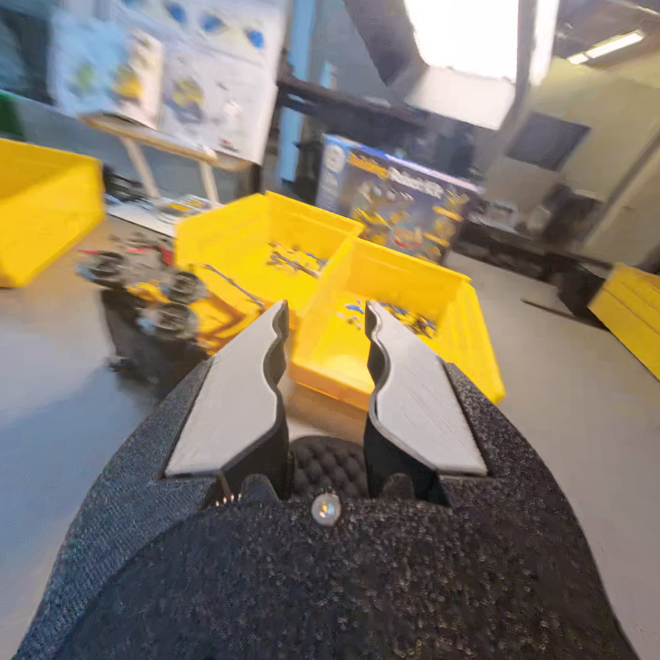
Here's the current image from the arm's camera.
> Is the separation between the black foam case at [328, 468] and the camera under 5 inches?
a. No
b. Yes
a.
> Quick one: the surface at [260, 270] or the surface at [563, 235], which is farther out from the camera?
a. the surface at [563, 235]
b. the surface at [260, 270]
a.
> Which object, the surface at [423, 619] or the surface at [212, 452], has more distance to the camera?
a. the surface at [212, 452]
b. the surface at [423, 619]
a.
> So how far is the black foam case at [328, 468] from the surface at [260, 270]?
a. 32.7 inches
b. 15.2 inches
b.
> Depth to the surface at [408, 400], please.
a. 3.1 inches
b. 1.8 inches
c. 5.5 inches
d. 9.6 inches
a.
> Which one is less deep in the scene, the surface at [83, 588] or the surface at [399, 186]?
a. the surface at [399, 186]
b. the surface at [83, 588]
b.
